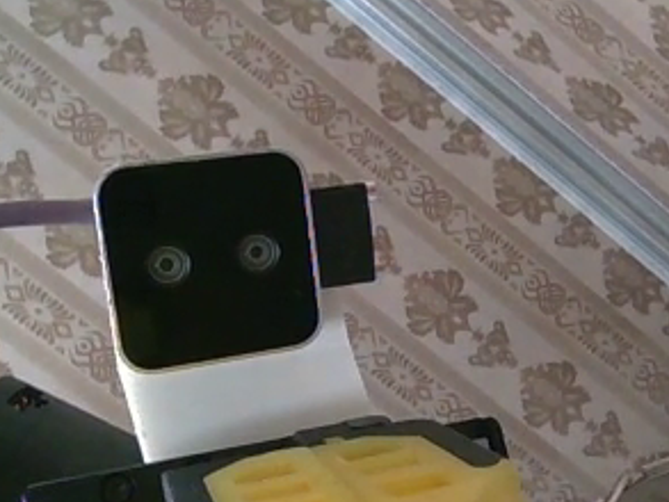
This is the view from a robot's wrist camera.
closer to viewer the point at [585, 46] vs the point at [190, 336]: The point at [190, 336]
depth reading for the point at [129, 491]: 6.8 inches
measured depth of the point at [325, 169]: 31.2 inches
